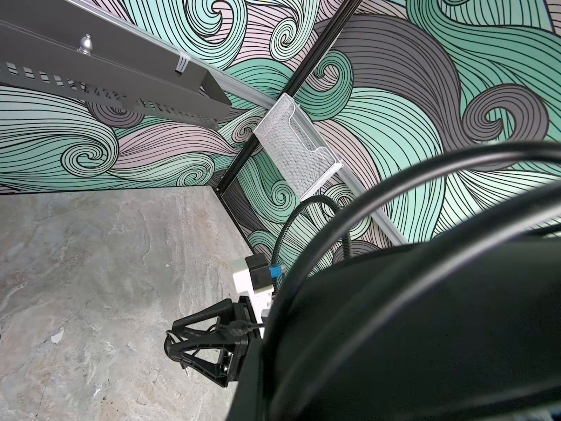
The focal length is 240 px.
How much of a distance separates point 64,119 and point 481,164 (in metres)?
0.651

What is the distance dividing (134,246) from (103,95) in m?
0.368

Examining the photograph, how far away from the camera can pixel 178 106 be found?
0.412 metres

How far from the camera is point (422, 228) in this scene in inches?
25.48

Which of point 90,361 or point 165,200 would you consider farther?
point 165,200

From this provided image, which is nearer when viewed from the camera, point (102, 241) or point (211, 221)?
point (102, 241)

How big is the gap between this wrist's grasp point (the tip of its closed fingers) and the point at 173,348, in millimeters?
231

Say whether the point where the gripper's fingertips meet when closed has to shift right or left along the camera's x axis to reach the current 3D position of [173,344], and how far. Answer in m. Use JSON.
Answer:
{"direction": "left", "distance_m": 0.121}

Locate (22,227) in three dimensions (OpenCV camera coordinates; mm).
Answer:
(-525, 32, 446)

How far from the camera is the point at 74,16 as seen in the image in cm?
33.2

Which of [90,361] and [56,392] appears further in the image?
[90,361]

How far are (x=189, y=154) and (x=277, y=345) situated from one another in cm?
77.1

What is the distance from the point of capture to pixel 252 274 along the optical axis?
0.916 feet

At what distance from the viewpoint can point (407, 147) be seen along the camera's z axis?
2.120 ft

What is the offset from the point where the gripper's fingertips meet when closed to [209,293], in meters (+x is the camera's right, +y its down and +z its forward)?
(-0.192, 0.162, 0.546)

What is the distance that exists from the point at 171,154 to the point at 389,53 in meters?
0.661

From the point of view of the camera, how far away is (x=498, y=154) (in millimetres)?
69

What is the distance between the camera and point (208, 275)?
67.0 cm

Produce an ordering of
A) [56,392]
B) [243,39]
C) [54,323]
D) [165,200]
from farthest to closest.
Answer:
[165,200] > [243,39] > [54,323] > [56,392]

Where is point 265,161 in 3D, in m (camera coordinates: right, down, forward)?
(-0.061, -0.169, 0.881)

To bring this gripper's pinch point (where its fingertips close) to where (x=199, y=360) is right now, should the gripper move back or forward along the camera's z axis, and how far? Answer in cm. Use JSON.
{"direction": "forward", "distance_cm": 18.3}

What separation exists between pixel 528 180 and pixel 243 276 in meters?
0.641

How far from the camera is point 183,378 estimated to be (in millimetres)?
476

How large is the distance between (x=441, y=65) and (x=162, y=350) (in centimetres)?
87.9

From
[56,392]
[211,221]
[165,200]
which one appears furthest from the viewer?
[211,221]

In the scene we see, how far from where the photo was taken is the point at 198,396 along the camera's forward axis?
474 millimetres

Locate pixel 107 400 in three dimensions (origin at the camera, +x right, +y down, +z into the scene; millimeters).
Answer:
(-300, 306, 382)
